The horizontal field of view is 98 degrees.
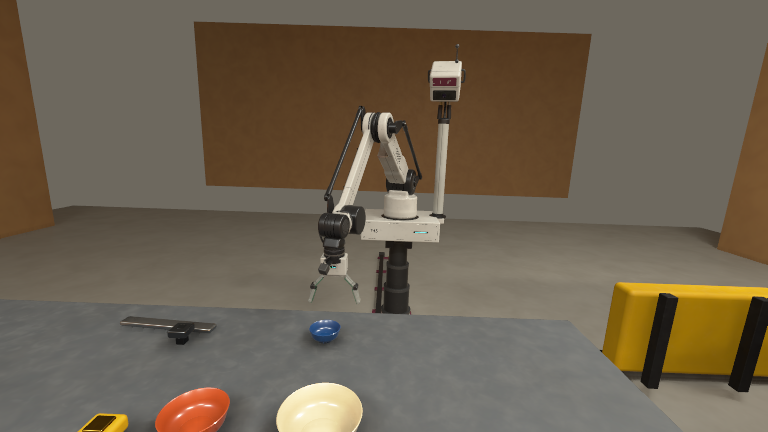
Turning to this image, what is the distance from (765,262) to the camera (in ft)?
14.187

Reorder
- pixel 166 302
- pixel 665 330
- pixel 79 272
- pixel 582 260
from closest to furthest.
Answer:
1. pixel 665 330
2. pixel 166 302
3. pixel 79 272
4. pixel 582 260

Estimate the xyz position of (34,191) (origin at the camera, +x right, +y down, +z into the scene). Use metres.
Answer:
(-4.888, -0.343, 4.725)

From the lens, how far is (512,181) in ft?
32.083

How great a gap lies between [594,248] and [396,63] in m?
6.884

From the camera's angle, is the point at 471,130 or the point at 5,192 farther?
the point at 471,130

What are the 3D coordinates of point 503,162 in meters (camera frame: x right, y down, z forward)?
(3.421, -1.531, 9.672)

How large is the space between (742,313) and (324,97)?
9.164m

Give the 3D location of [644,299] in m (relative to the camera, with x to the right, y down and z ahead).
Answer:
(1.476, 0.473, 1.914)

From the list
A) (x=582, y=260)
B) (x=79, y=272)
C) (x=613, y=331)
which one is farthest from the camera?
(x=582, y=260)

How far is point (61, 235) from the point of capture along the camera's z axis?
4.548 metres

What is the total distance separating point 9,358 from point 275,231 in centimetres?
442.1

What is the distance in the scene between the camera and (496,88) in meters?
9.266

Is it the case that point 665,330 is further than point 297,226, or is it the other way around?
point 297,226

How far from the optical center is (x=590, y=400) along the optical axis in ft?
2.289

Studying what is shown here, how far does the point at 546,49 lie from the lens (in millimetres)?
9047

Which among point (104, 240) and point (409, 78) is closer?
point (104, 240)

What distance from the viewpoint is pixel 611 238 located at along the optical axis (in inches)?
211.57

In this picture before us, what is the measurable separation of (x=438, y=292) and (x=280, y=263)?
178.7 cm

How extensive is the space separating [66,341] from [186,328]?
30.2 cm

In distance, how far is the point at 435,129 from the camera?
951.1cm

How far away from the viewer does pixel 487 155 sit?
963.8cm

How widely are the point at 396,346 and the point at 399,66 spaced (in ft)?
30.911
